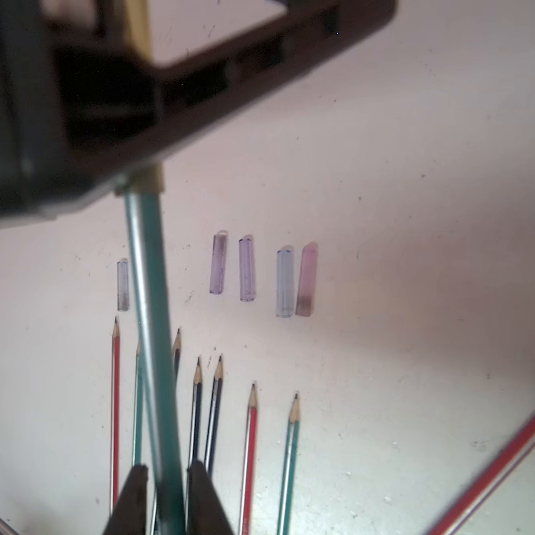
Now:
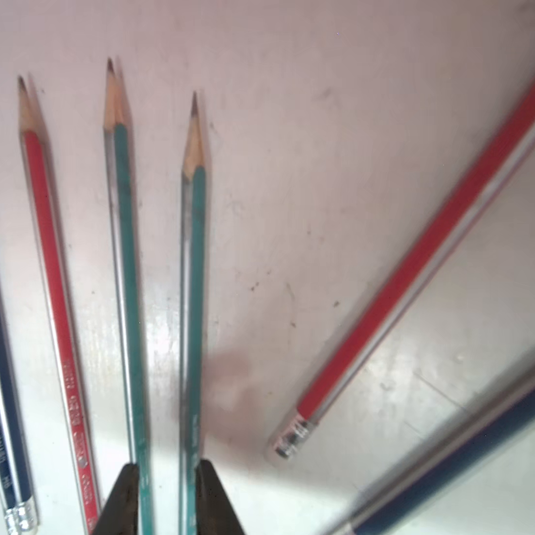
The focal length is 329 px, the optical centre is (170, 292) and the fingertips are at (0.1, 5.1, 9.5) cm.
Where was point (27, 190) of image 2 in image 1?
[245, 431]
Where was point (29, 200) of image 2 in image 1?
[245, 436]
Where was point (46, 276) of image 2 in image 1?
[245, 471]
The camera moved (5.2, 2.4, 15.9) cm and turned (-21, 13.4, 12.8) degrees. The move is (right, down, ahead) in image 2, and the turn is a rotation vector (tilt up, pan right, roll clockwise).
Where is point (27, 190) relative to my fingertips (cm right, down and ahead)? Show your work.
In image 1: (245, 431)
Lens distortion: small
Without the rotation = (245, 431) rotated by (21, -13.4, -12.8) degrees = (177, 292)
Shift in x = 177 - 27 = 150 px
Pixels from centre = 177 - 170 = 7 px
Depth = (focal length * move right - pixels from centre * move ahead) / shift = (329 * 5.2 - 7 * 15.9) / 150 = (1710.8 - 111.3) / 150 = 1599.5 / 150 = 10.7 cm
Right of the camera ~ -4.7 cm
Down from the camera ~ -3.1 cm
Offset = (right, down, depth) - fingertips = (-4.7, -3.1, 10.7) - (0.1, 5.1, 9.5) = (-4.8, -8.2, 1.2) cm
Between the fingers? no
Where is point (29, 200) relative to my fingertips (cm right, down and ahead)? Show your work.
In image 1: (245, 436)
Lens distortion: small
Without the rotation = (245, 436) rotated by (21, -13.4, -12.8) degrees = (178, 296)
Shift in x = 178 - 29 = 149 px
Pixels from centre = 178 - 170 = 8 px
Depth = (focal length * move right - pixels from centre * move ahead) / shift = (329 * 5.2 - 8 * 15.9) / 149 = (1710.8 - 127.2) / 149 = 1583.6 / 149 = 10.6 cm
Right of the camera ~ -4.5 cm
Down from the camera ~ -2.8 cm
Offset = (right, down, depth) - fingertips = (-4.5, -2.8, 10.6) - (0.1, 5.1, 9.5) = (-4.6, -7.9, 1.1) cm
Between the fingers? no
